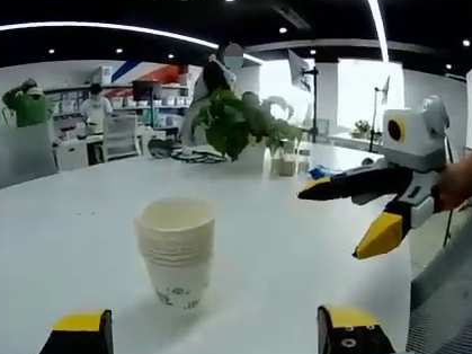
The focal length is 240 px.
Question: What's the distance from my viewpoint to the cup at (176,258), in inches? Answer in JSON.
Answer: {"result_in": 7.7}

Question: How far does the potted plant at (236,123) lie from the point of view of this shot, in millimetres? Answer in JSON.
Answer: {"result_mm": 740}

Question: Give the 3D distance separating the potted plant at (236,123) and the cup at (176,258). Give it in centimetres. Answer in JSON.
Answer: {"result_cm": 62.8}

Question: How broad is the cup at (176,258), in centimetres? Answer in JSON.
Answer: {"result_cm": 6.4}

